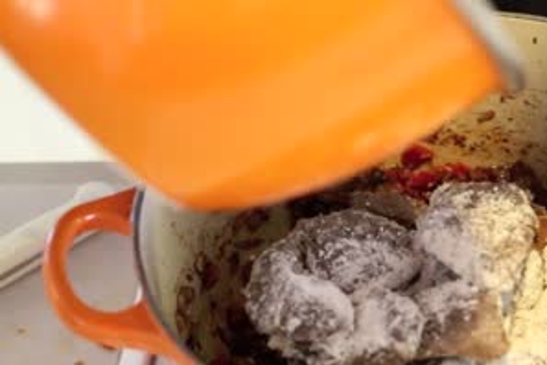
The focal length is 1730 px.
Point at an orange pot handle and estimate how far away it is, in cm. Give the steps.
Location: (65, 294)
Edge pixels: (74, 209), (118, 347)
Size in the image = √((118 - 74)² + (347 - 209)²) = 145 px
Physical size ≈ 5.8 cm
Depth = focal length · physical size / size in the image = 1730 · 5.8 / 145 = 69.2 cm
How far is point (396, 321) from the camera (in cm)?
69.8
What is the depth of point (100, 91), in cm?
53.3
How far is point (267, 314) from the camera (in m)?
0.72
